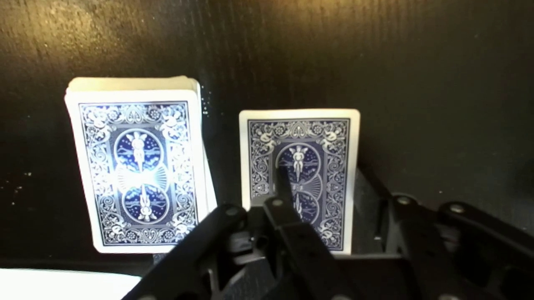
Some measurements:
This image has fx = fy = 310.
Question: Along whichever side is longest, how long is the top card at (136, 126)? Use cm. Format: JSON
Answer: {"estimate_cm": 9.1}

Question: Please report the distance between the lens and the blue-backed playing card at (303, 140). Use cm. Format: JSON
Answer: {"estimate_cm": 16.7}

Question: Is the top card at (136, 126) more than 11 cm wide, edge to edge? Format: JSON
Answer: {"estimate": false}

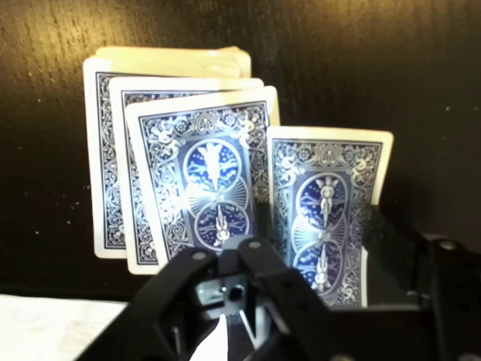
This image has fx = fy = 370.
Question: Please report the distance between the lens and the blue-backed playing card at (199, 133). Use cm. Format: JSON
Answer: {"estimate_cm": 15.9}

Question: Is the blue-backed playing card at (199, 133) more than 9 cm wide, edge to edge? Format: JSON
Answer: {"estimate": false}

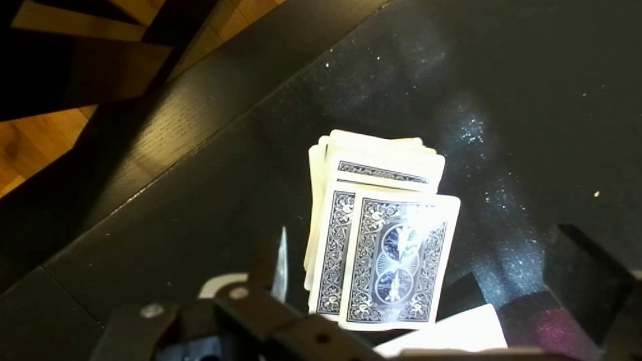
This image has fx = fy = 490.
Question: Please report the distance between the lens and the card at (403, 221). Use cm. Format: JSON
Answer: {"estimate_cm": 29.3}

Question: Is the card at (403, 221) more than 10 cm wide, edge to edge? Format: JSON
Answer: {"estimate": false}

